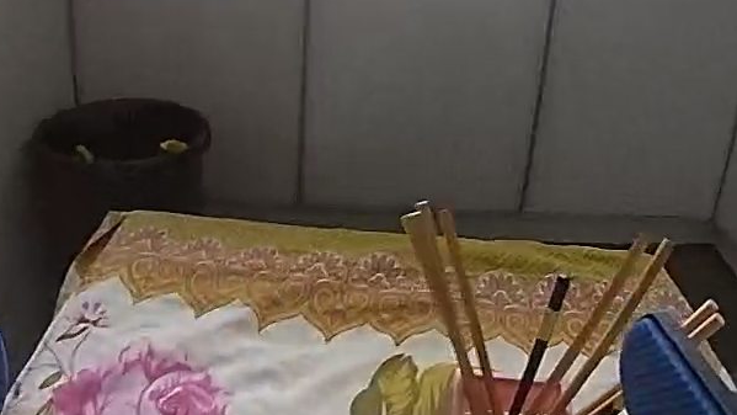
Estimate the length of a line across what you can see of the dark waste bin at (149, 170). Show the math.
Physical size ≈ 29.6 cm
Opposite edges: (34, 203), (208, 125)
Size in the image = √((208 - 34)² + (203 - 125)²) = 191 px
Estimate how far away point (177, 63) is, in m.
1.265
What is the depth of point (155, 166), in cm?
100.9
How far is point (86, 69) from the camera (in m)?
1.276
